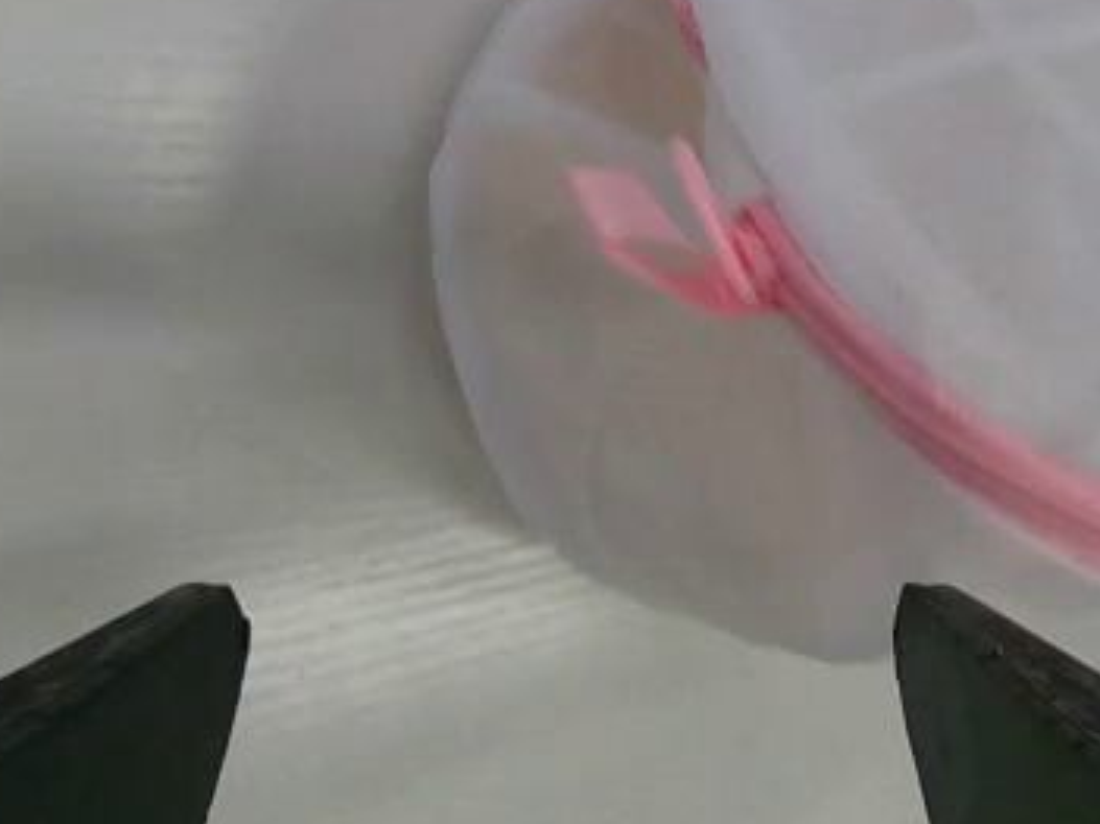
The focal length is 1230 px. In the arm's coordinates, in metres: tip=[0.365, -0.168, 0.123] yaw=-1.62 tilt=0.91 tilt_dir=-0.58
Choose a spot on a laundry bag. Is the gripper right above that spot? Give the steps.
Laundry bag: pixel (951, 186)
Where the gripper would land: (277, 491)
Error right in the picture ~ 0.048 m
Error up in the picture ~ 0.050 m
Picture right, in the arm's axes = (cos(yaw), sin(yaw)) = (cos(-1.62), sin(-1.62)) = (-0.049, -0.999)
Picture up, in the arm's axes = (-sin(yaw), cos(yaw)) = (0.999, -0.049)
Move = error right * picture right + error up * picture up = 0.048 * (-0.049, -0.999) + 0.050 * (0.999, -0.049) = (0.048, -0.050) m
Goal = tip + move = (0.365, -0.168) + (0.048, -0.050) = (0.413, -0.218) m
Distance to move = sqrt(0.048**2 + (-0.050)**2) = 0.069 m
Lined up (within 0.02 m)? 0.069 >= 0.02, so no
